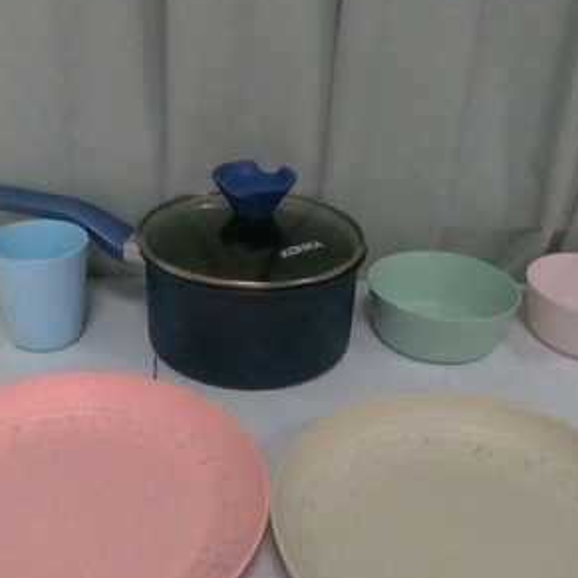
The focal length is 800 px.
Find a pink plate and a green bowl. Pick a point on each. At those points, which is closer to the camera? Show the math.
Pink plate: pixel (116, 491), depth: about 48.6 cm
Green bowl: pixel (465, 302), depth: about 66.2 cm
Compare the depths: 48.6 < 66.2
Closer: pink plate
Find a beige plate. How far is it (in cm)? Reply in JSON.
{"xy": [447, 521], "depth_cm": 45.6}
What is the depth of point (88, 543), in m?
0.445
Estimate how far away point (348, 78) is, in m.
0.597
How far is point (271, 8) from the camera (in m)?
0.571
